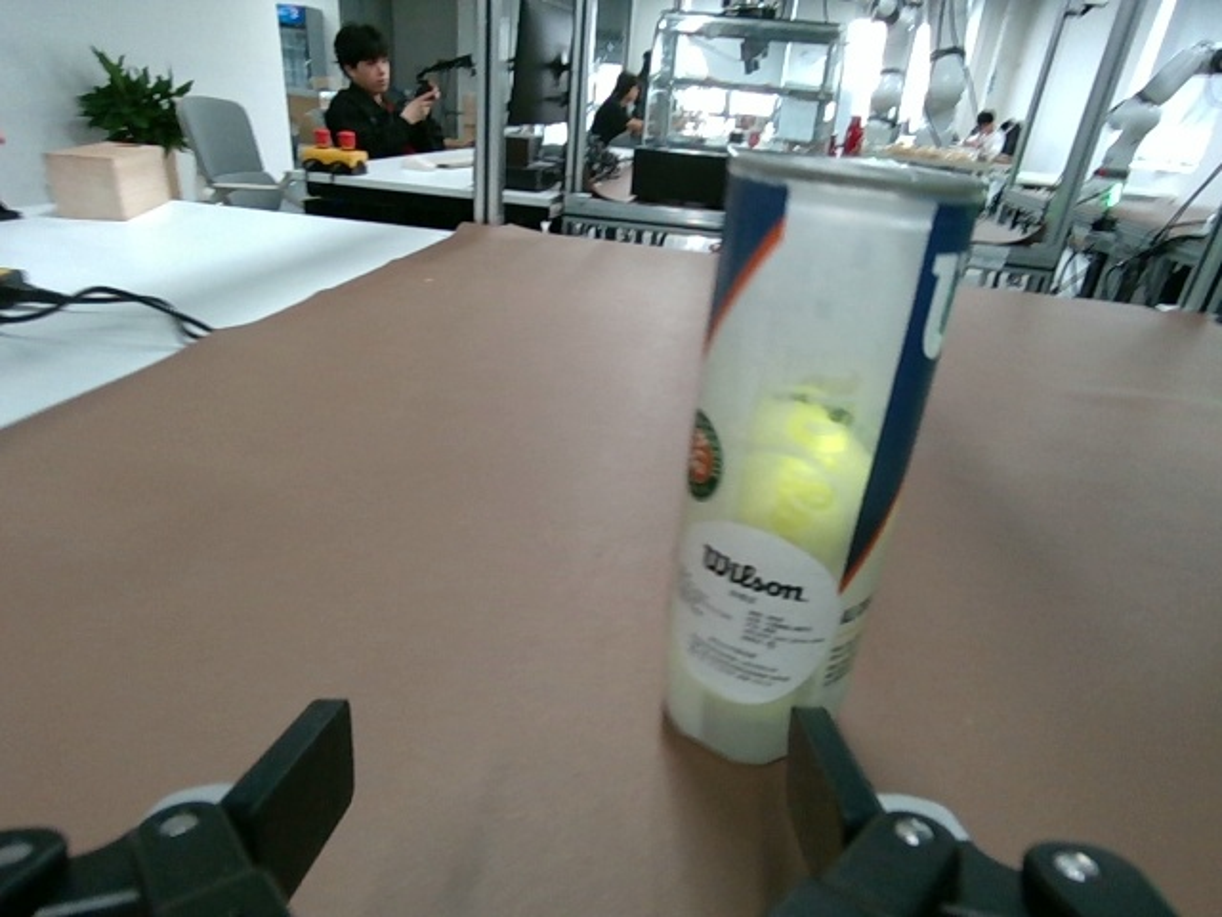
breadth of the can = 6.6 cm
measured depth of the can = 19.2 cm
